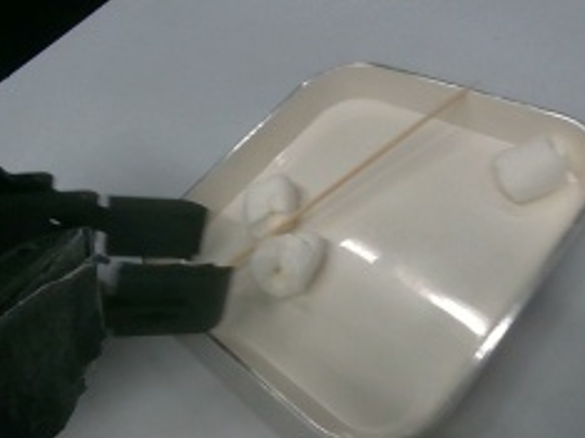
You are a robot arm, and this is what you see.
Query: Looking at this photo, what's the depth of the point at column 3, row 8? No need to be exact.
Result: 31 inches
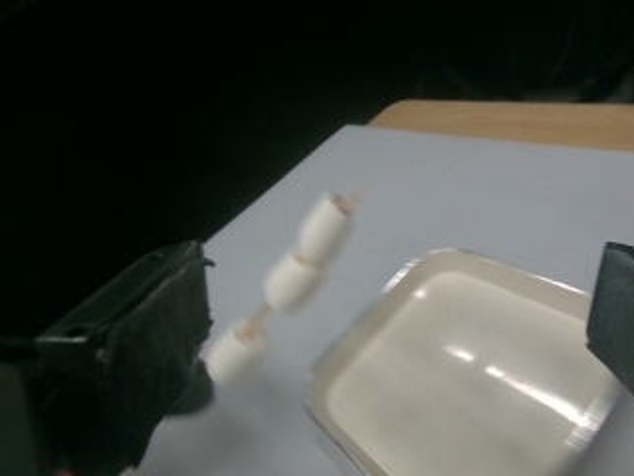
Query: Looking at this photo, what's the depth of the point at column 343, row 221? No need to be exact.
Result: 7 inches
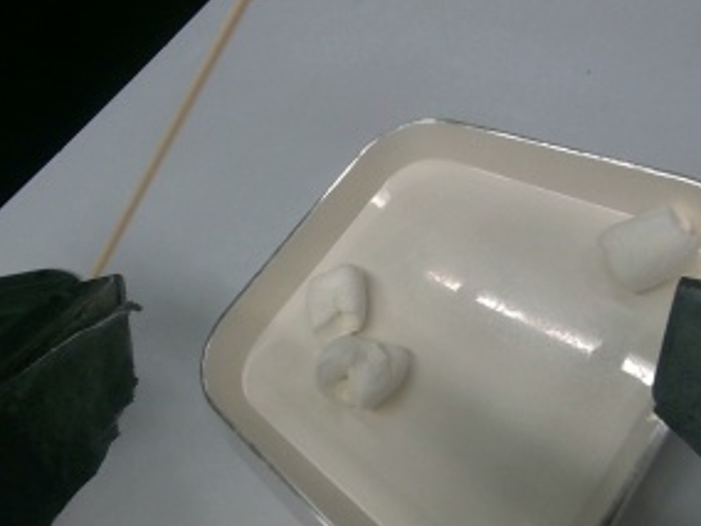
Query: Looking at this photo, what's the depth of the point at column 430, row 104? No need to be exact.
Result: 11 inches
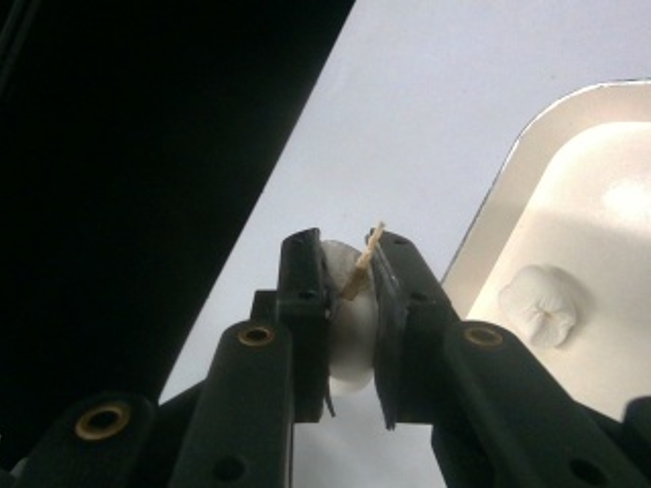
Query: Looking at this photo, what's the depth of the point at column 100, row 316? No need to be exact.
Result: 38 inches
